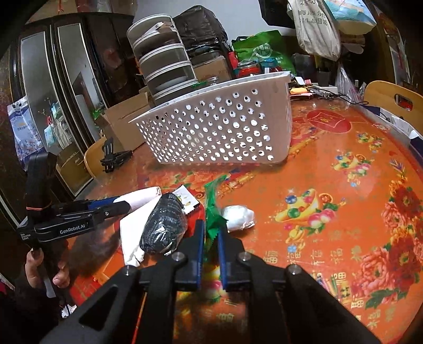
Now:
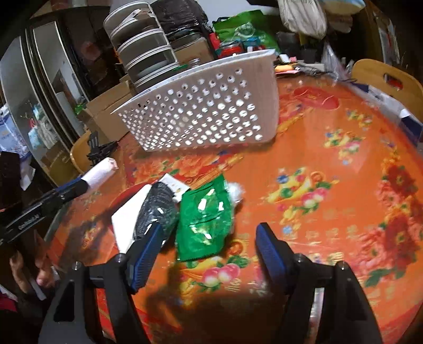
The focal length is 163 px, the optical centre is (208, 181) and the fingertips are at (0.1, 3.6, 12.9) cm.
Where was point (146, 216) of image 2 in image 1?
[156, 225]
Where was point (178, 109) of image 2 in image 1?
[195, 124]
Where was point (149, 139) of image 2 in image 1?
[164, 152]
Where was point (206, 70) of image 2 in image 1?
[224, 88]
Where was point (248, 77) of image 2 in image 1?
[263, 98]
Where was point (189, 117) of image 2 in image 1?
[204, 133]
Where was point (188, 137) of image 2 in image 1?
[202, 153]
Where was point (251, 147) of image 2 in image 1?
[263, 167]
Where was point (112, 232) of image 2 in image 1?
[118, 237]
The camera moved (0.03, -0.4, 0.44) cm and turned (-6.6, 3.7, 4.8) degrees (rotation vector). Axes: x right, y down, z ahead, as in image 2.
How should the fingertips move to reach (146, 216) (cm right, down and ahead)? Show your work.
Same point in image 1: (156, 225)
Lens distortion: small
Corrected for the turn = (156, 225) rotated by (6.6, -3.7, -4.8) degrees = (149, 211)
Parallax in y = 211 - 216 = -5 px, too small to triangulate
Estimated depth ≈ 14.3 cm
Right of the camera ≈ -5.9 cm
Down from the camera ≈ 3.3 cm
From the fingertips = (right, down, depth) - fingertips = (-5.9, 3.3, 14.3) - (0.1, 3.6, 12.9) = (-6.0, -0.3, 1.4) cm
Between the fingers? no
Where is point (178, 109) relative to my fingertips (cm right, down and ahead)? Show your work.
Same point in image 1: (195, 124)
Lens distortion: small
Corrected for the turn = (195, 124) rotated by (6.6, -3.7, -4.8) degrees = (178, 103)
Parallax in y = 103 - 109 = -6 px, too small to triangulate
Estimated depth ≈ 20.4 cm
Right of the camera ≈ -4.1 cm
Down from the camera ≈ -9.9 cm
From the fingertips = (right, down, depth) - fingertips = (-4.1, -9.9, 20.4) - (0.1, 3.6, 12.9) = (-4.2, -13.5, 7.5) cm
Between the fingers? no
